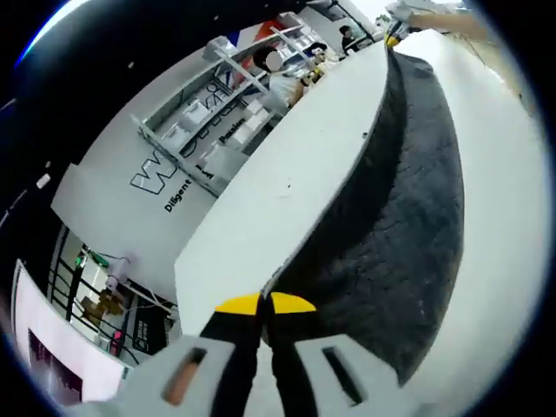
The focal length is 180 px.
Taking 60 cm as the threshold, is the point at (202, 224) beyond it from the camera? Return JSON.
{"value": true}

If you measured from the camera, would the point at (259, 288) or the point at (364, 90) be closer? Return JSON.
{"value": "point at (259, 288)"}

In three-dimensional space, how far apart are the point at (136, 254) and the point at (259, 288) (cm)? Return JSON.
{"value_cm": 241.7}

If I'm looking through this camera, how far away is the point at (327, 129) (cm)? Return JSON.
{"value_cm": 50.0}

Please report the distance between the lens and the point at (136, 254). Use cm. Return JSON.
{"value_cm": 188.3}

Identify whichever of the point at (201, 120) and the point at (344, 94) lies farther from the camera. Return JSON.
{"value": "point at (201, 120)"}

how far apart the point at (364, 90) and the point at (327, 129)
Use cm. Return JSON.
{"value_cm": 23.4}

What's the straight distance from the point at (201, 120) over to the point at (344, 94) (cm)? Return JSON.
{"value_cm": 167.4}

